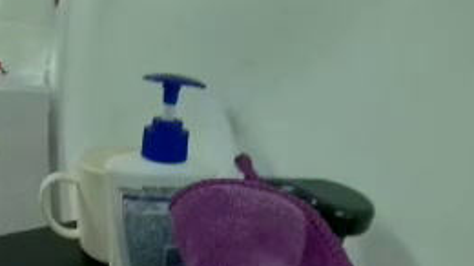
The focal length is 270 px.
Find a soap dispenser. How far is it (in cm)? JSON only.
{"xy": [146, 265], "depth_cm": 18.4}
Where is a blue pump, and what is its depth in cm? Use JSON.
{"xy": [166, 139], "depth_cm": 16.9}
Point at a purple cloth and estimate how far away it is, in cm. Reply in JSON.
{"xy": [256, 248], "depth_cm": 9.3}
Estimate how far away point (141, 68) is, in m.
0.29
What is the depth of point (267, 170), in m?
0.18
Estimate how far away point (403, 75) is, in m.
0.12
